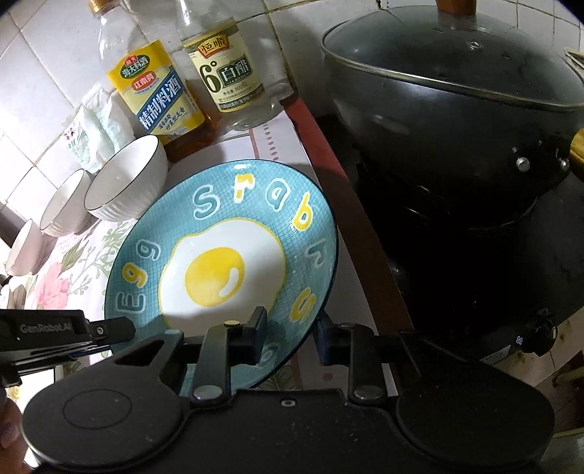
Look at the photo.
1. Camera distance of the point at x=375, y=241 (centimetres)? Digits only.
18.5
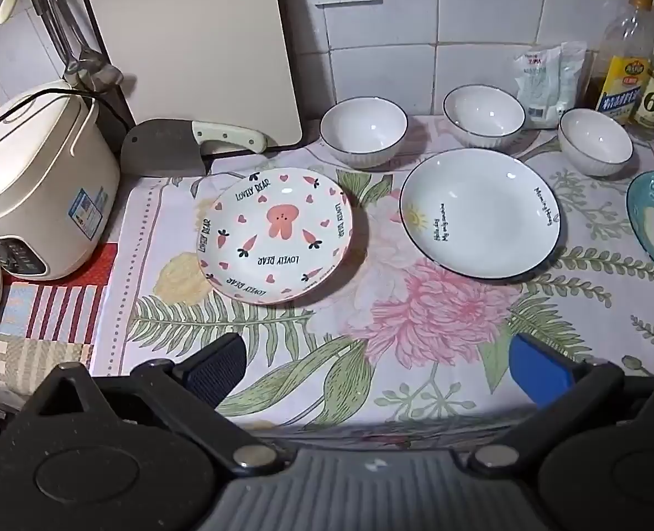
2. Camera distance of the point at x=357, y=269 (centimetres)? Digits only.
48.6
